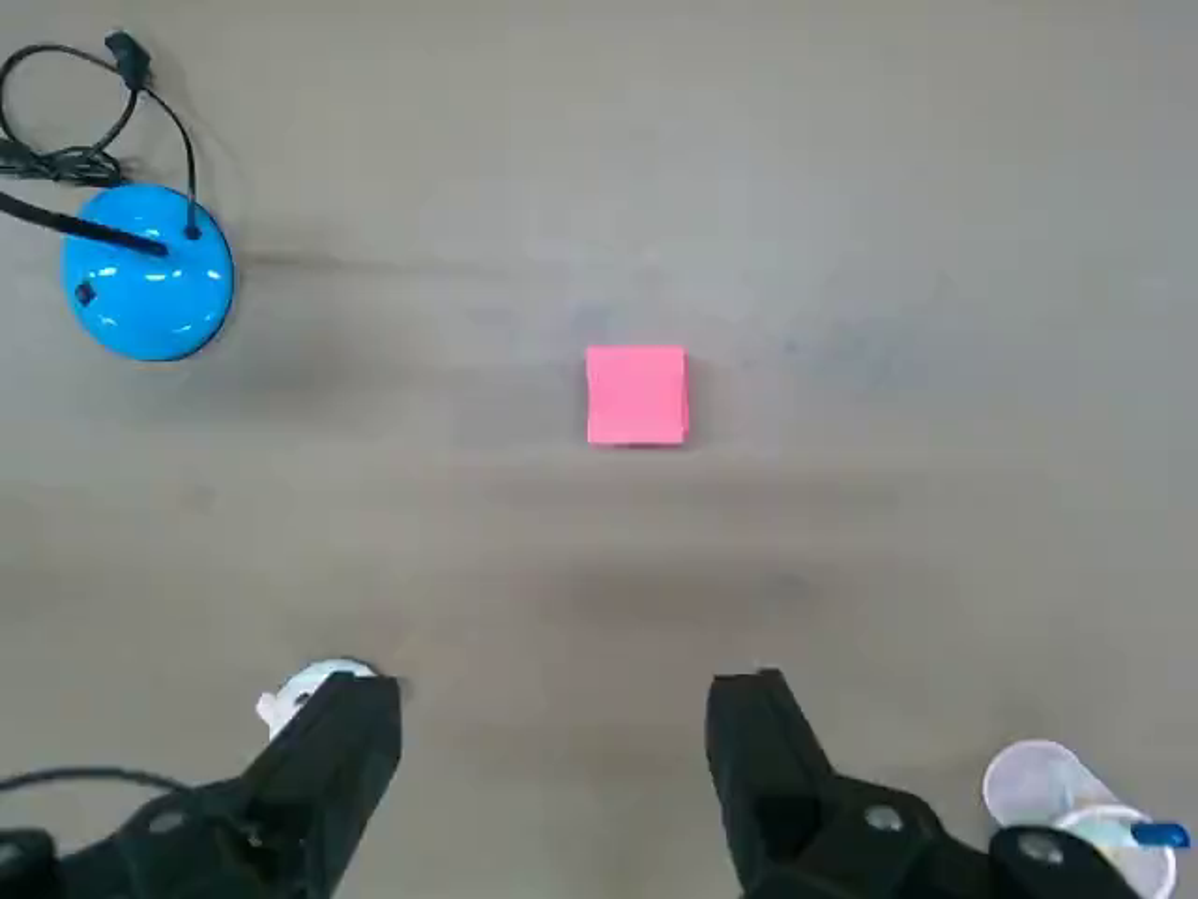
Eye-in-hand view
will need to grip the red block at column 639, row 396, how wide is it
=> Just about 2.5 in.
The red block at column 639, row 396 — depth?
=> 17.8 in from the camera.
